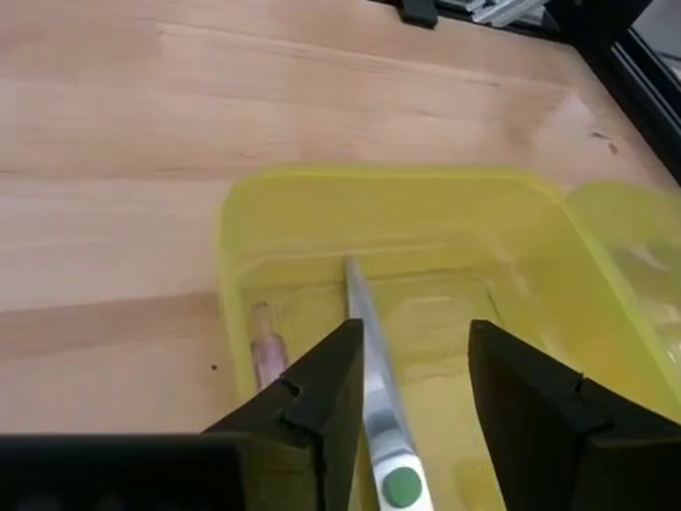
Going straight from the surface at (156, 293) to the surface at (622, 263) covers 22 centimetres.
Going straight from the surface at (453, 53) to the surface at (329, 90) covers 11 centimetres.
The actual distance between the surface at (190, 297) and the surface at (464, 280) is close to 10 centimetres.
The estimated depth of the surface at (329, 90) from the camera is 23 centimetres.
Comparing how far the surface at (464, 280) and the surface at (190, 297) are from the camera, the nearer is the surface at (190, 297).
